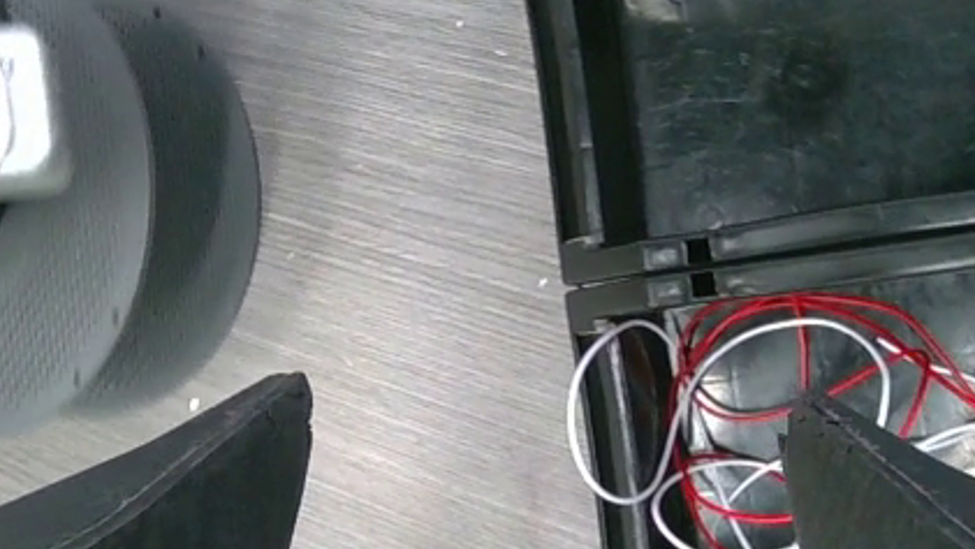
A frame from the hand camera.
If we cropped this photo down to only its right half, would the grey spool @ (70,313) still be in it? No
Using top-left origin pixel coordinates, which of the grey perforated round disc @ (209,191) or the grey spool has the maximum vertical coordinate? The grey spool
